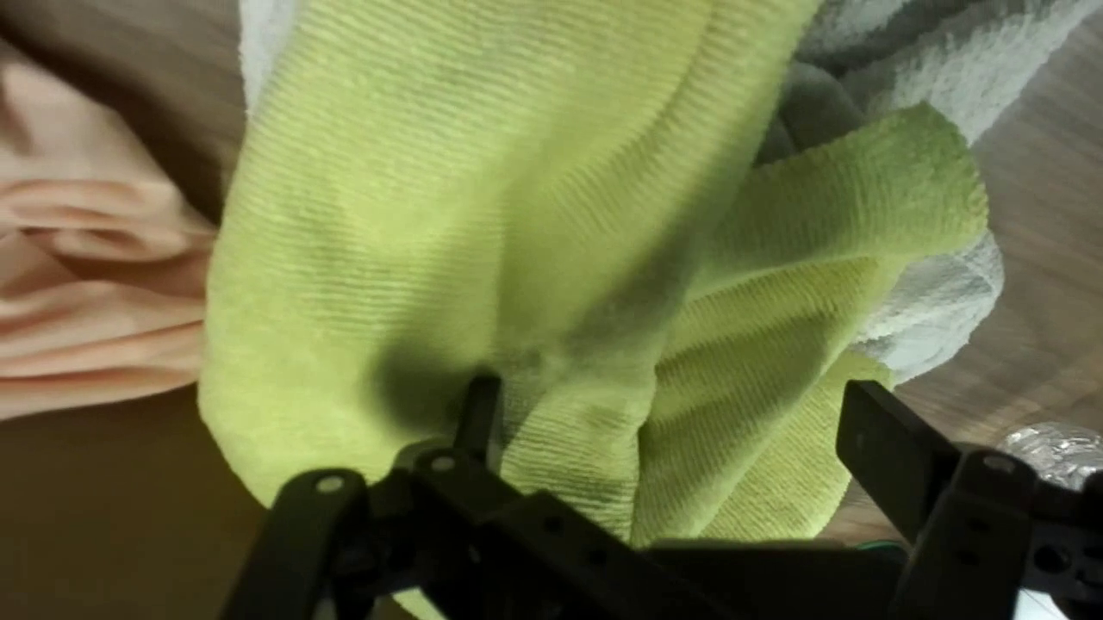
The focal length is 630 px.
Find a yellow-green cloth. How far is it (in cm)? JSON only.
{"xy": [507, 216], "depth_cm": 12.7}
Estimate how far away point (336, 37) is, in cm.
10.2
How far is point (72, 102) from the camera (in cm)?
13.9
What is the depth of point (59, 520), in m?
0.153
